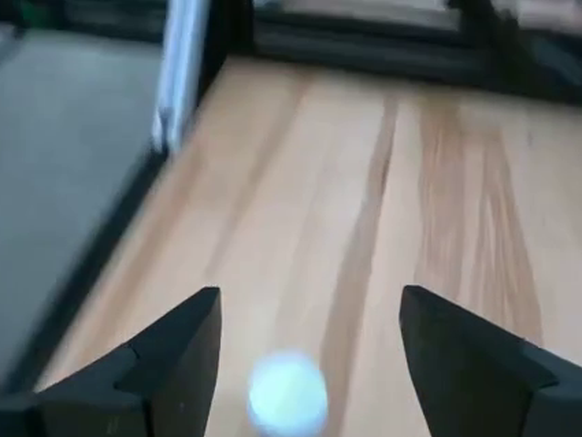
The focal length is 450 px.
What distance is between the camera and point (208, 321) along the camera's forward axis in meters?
0.09

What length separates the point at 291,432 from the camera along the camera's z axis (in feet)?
0.46

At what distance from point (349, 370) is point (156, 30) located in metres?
0.31

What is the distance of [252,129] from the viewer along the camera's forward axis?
1.060 ft

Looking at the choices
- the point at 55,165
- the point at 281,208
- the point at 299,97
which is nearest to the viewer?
the point at 281,208

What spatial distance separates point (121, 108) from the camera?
1.37 metres

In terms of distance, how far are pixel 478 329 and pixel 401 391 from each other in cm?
14.6

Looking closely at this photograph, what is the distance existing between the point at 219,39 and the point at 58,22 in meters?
0.15

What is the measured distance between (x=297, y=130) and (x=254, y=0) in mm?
127

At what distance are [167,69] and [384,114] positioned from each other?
161 mm

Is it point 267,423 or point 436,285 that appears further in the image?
point 436,285

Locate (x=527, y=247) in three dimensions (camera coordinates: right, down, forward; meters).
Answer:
(0.137, 0.017, 0.268)

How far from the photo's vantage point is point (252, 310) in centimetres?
23.3

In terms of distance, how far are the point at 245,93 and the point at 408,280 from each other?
194 millimetres

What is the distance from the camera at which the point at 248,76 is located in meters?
0.36

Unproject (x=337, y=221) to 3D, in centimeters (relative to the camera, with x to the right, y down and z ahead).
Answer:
(2.8, 0.2, 27.4)

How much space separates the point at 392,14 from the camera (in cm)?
36.1

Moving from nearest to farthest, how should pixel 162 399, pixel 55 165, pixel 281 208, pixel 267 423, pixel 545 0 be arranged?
pixel 162 399 < pixel 267 423 < pixel 281 208 < pixel 545 0 < pixel 55 165

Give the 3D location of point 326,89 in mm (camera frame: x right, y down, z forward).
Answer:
(27, -102, 355)

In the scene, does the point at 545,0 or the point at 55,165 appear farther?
the point at 55,165

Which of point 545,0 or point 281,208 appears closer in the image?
point 281,208

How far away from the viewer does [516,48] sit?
0.33 meters

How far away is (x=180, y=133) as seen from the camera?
30.4 cm
